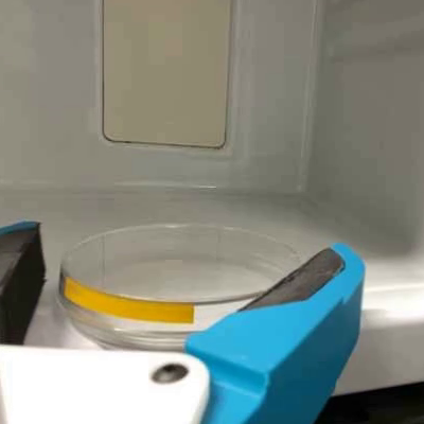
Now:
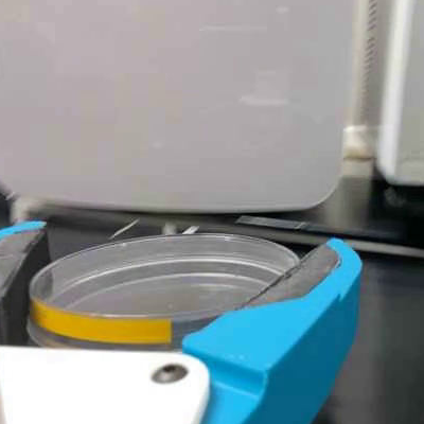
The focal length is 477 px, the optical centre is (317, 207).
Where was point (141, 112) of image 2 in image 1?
out of view
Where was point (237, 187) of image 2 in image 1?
out of view
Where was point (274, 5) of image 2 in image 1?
out of view
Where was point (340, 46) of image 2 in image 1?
out of view
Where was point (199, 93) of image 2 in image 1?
out of view
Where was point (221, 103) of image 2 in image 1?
out of view
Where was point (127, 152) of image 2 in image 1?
out of view
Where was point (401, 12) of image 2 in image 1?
out of view
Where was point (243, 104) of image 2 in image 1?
out of view
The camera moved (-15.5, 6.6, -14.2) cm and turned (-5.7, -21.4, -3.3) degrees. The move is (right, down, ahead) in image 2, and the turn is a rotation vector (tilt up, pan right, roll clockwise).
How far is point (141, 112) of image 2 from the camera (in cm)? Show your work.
Match in image 1: out of view, so can't triangulate
Depth ≈ 33.2 cm
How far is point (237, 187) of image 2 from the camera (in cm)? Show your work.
Match in image 1: out of view, so can't triangulate
Depth ≈ 35.1 cm
